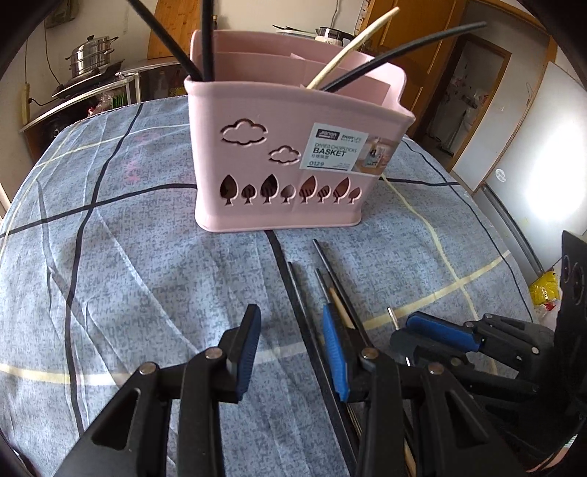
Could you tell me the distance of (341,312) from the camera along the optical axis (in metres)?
0.141

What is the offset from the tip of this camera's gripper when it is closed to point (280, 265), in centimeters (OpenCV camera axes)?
(-0.6, -2.6, 2.6)

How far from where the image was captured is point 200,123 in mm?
99

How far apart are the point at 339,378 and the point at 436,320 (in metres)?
0.101

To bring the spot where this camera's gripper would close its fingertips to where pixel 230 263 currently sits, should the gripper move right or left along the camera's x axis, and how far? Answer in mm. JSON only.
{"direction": "left", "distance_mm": 40}

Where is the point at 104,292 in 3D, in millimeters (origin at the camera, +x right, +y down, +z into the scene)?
(-126, 27, 113)

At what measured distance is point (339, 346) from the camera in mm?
84

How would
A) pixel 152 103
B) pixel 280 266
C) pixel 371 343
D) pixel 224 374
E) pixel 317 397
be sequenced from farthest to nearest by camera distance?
pixel 152 103 → pixel 280 266 → pixel 371 343 → pixel 317 397 → pixel 224 374

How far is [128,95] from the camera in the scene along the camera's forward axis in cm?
61.9

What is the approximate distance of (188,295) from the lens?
0.129 m

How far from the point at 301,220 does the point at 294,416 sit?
0.141 metres

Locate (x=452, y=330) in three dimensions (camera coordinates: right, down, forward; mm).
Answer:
(109, 53, 117)

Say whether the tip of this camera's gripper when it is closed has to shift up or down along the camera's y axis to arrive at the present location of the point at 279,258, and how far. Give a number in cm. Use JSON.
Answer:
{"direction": "up", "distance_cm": 3.0}

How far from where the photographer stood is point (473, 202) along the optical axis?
0.298m

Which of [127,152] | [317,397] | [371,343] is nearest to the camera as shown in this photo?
[317,397]

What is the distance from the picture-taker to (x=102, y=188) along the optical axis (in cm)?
16.3

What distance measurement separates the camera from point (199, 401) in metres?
0.053

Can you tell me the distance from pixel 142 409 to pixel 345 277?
0.484ft

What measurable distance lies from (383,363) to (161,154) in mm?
266

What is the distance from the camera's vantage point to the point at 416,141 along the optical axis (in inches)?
99.77

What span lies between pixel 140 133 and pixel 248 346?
31.4cm

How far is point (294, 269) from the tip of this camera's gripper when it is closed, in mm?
35

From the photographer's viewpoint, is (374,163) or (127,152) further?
(127,152)

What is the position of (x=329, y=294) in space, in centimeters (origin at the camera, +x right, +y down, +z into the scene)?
(2.6, 2.8, 14.8)

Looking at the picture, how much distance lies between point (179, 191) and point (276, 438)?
19.9cm

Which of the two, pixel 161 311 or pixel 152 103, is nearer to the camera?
pixel 161 311

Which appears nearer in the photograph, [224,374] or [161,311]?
[224,374]
